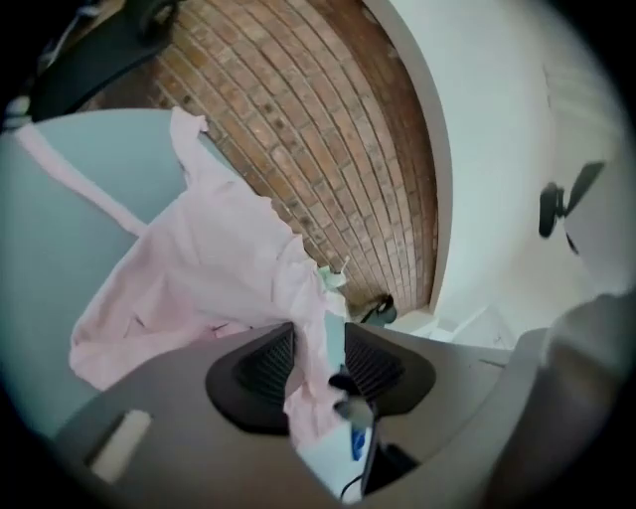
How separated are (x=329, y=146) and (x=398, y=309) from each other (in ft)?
4.879

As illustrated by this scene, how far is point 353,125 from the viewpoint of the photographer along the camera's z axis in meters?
0.401

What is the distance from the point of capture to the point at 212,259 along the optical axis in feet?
0.698

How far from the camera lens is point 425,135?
0.421 meters

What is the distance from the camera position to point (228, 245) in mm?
261

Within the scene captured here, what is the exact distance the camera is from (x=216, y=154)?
36.2cm

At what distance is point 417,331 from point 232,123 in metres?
2.100

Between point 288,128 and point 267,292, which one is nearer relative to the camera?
point 267,292

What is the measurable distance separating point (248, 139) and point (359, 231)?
1.855 feet

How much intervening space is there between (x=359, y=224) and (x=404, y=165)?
1.030 ft

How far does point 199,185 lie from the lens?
24.1cm

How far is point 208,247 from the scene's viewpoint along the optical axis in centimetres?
21.5

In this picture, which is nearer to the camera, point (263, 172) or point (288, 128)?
point (288, 128)

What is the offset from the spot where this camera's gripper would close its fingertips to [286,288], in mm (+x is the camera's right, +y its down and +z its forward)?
(-85, 40, 269)

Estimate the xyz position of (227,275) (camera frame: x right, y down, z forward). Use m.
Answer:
(-0.147, 0.038, 0.224)

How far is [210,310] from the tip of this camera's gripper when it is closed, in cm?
17.1

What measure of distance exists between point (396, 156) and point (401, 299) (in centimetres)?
115.6

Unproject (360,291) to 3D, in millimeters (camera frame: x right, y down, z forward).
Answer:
(300, 268, 988)

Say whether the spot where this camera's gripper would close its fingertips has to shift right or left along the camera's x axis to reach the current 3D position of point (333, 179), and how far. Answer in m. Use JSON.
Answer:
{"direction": "right", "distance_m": 0.054}

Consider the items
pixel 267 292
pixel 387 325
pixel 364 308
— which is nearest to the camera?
pixel 267 292

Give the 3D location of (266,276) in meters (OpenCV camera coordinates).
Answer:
(-0.112, 0.055, 0.328)

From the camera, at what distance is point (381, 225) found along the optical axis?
0.668 meters

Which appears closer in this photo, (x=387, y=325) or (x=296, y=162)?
(x=296, y=162)

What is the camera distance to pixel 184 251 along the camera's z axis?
171mm

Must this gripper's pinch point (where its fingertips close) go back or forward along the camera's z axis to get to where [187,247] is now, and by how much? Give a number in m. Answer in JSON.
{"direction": "forward", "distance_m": 0.068}

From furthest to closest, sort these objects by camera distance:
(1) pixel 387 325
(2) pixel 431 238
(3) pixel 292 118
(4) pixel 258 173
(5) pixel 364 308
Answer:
(1) pixel 387 325 → (5) pixel 364 308 → (2) pixel 431 238 → (4) pixel 258 173 → (3) pixel 292 118

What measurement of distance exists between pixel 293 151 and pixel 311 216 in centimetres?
25.1
